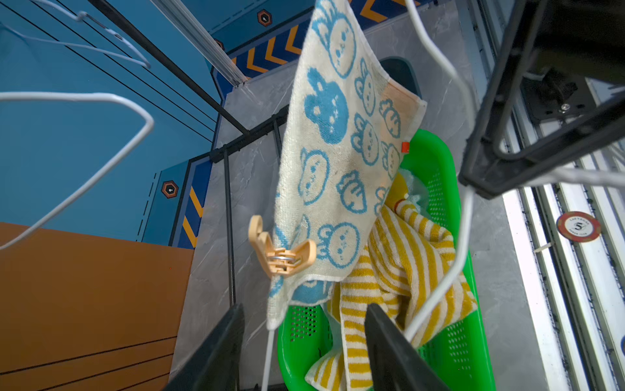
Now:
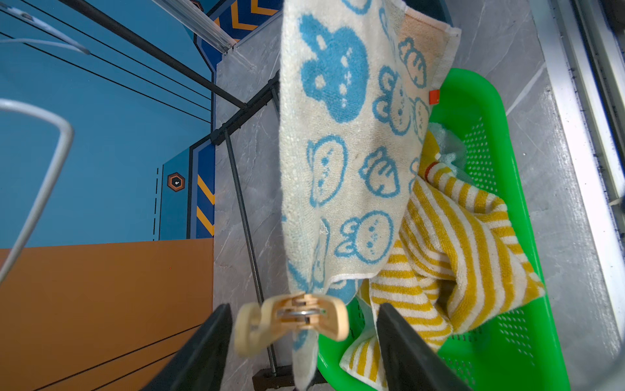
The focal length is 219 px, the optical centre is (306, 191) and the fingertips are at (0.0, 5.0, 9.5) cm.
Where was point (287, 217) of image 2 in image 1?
[281, 193]
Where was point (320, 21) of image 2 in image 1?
[320, 74]
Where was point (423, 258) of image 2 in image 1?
[386, 274]
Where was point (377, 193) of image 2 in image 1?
[348, 207]
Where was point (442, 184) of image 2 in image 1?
[407, 216]
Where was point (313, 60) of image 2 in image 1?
[314, 95]
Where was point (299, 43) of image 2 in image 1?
[306, 83]
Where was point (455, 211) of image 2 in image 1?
[414, 237]
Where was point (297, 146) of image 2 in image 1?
[295, 146]
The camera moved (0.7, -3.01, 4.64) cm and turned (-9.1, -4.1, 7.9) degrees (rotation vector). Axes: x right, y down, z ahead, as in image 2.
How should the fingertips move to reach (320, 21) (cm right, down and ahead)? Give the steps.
Same point in image 1: (320, 74)
Lens distortion: small
With the camera's turn undone = (320, 74) rotated by (9.1, 4.1, -7.9) degrees = (317, 22)
Disparity in x = 317 - 320 = -3 px, too small to triangulate
Estimated depth ~ 10.5 cm
Right of the camera ~ 0.7 cm
Down from the camera ~ -7.7 cm
Offset = (right, down, depth) - fingertips = (0.7, -7.7, 10.5) - (0.0, 5.0, 9.5) = (0.7, -12.7, 1.0) cm
Would closing now pinch that exact spot? no
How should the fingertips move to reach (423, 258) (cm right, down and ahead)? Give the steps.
Same point in image 1: (386, 274)
Lens distortion: small, but non-square pixels can throw off triangulation
Estimated depth ~ 23.5 cm
Right of the camera ~ 12.6 cm
Down from the camera ~ 6.7 cm
Offset = (right, down, depth) - fingertips = (12.6, 6.7, 23.5) - (0.0, 5.0, 9.5) = (12.6, 1.7, 14.0) cm
Would closing now pinch that exact spot? no
